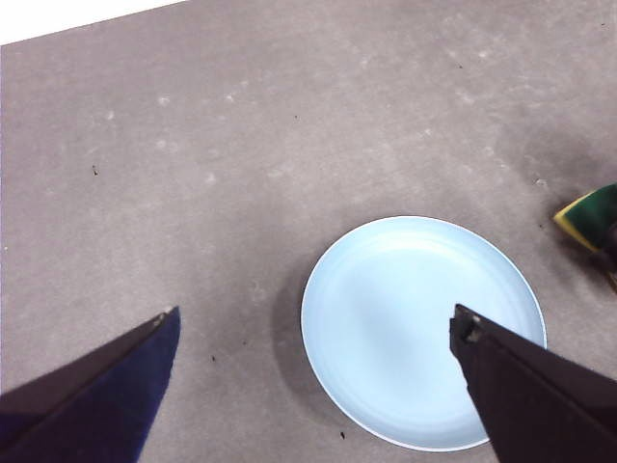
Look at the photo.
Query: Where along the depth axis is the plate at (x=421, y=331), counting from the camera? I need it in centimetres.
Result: 38.3 centimetres
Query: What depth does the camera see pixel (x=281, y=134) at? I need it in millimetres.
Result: 521 millimetres
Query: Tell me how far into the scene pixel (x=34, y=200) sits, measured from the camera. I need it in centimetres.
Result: 47.4 centimetres
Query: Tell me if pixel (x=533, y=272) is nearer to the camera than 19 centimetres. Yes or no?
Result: no
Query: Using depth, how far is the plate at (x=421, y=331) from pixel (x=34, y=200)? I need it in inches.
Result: 16.7 inches
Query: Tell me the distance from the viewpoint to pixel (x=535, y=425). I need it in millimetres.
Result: 91 millimetres
